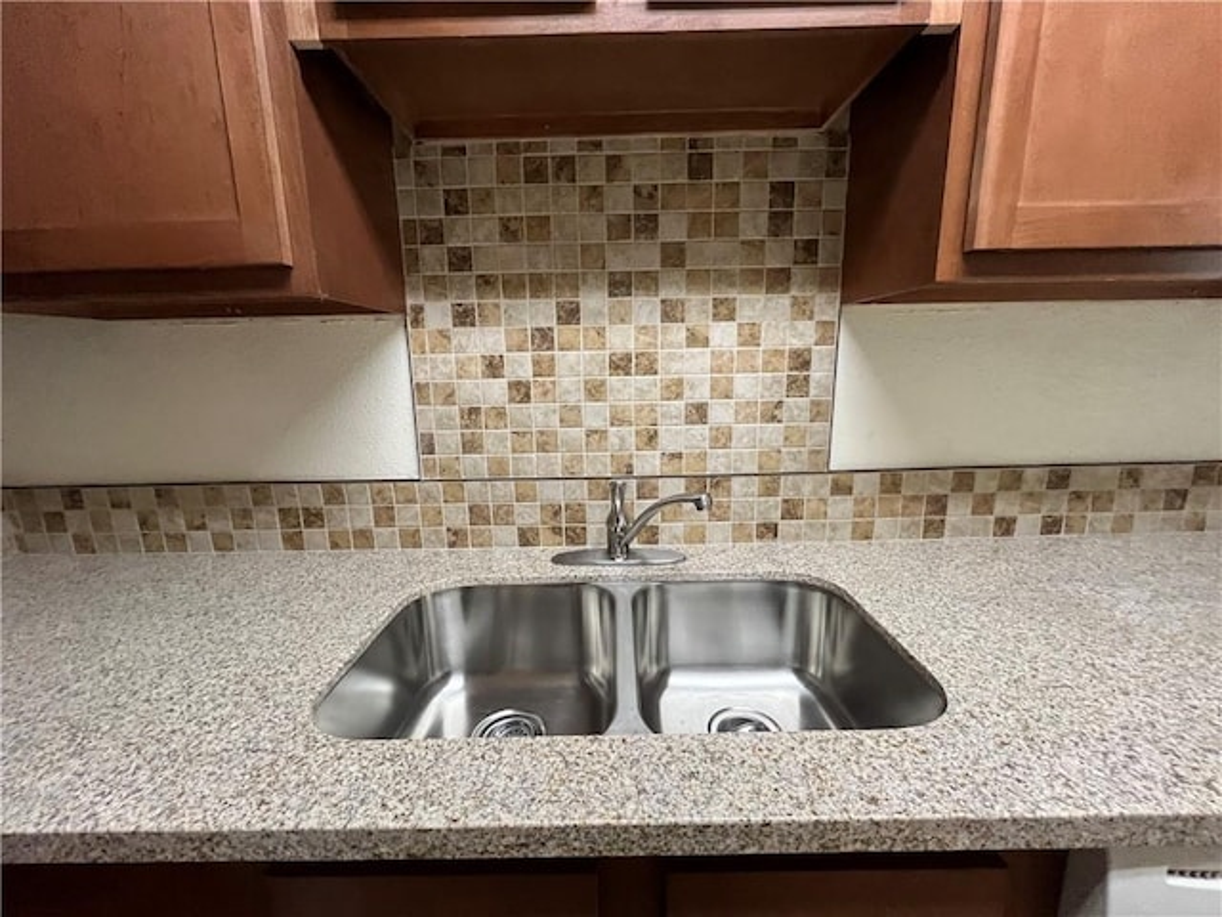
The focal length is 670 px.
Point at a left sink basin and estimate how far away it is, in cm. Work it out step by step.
Location: (484, 667)
Opposite edges: (323, 698), (613, 644)
Span in the image = sqrt((613 - 323)^2 + (698 - 644)^2) = 295 px
Physical span ≈ 43.1 cm
Distance from the camera = focal length * physical span / span in the image = 670 * 43.1 / 295 = 97.9 cm
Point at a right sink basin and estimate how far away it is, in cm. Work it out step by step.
Location: (770, 661)
Opposite edges: (636, 642), (942, 692)
Span in the image = sqrt((942 - 636)^2 + (692 - 642)^2) = 310 px
Physical span ≈ 45.1 cm
Distance from the camera = focal length * physical span / span in the image = 670 * 45.1 / 310 = 97.5 cm
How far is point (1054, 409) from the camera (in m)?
1.047
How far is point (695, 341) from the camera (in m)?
1.022
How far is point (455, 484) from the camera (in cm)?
107.0
